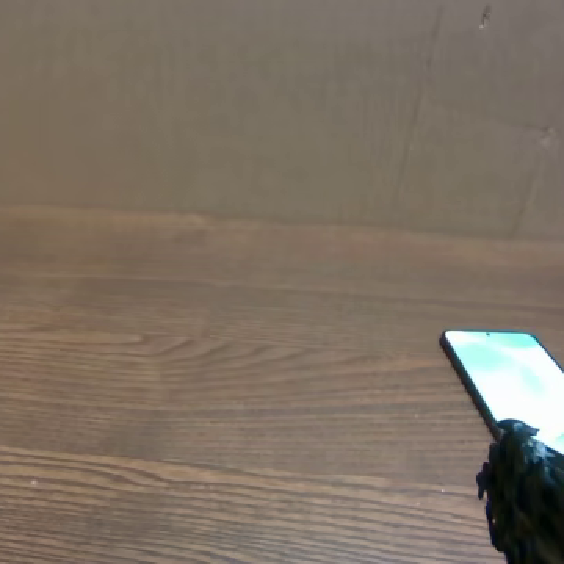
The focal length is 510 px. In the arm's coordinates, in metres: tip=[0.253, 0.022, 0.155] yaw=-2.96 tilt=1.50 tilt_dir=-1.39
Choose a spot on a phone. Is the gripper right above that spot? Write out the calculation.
Phone: at (520, 389)
Going straight down, the gripper lands: below the picture
Gap right in the picture ~ 0.227 m
Gap up in the picture ~ 0.206 m
Picture right, in the arm's axes = (cos(yaw), sin(yaw)) = (cos(-2.96), sin(-2.96)) = (-0.984, -0.181)
Picture up, in the arm's axes = (-sin(yaw), cos(yaw)) = (0.181, -0.984)
Move = gap right * picture right + gap up * picture up = 0.227 * (-0.984, -0.181) + 0.206 * (0.181, -0.984) = (-0.186, -0.244) m
New position = tip + move = (0.253, 0.022) + (-0.186, -0.244) = (0.067, -0.222) m
Distance to move = sqrt((-0.186)**2 + (-0.244)**2) = 0.307 m
Lined up (within 0.02 m)? 0.307 >= 0.02, so no
